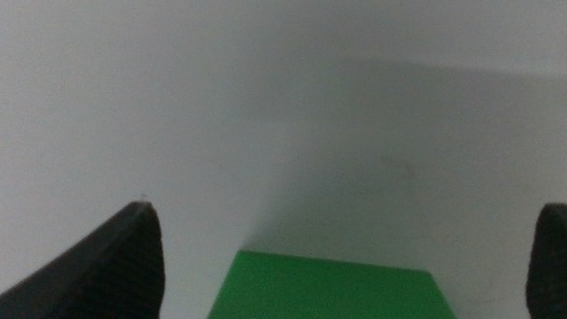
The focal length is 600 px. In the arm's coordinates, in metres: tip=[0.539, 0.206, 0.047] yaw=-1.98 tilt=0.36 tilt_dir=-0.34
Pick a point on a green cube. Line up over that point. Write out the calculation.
Green cube: pixel (338, 300)
Spot straight below the gripper: (342, 219)
Error right in the picture ≈ -0.001 m
Error up in the picture ≈ -0.019 m
Picture right, in the arm's axes = (cos(yaw), sin(yaw)) = (cos(-1.98), sin(-1.98)) = (-0.398, -0.917)
Picture up, in the arm's axes = (-sin(yaw), cos(yaw)) = (0.917, -0.398)
Move = error right × picture right + error up × picture up = -0.001 × (-0.398, -0.917) + (-0.019) × (0.917, -0.398) = (-0.017, 0.008) m
New position = tip + move = (0.539, 0.206) + (-0.017, 0.008) = (0.522, 0.214) m
Distance to move = √((-0.017)² + 0.008²) = 0.019 m
Already lined up (within 0.02 m)? 0.019 < 0.02, so yes
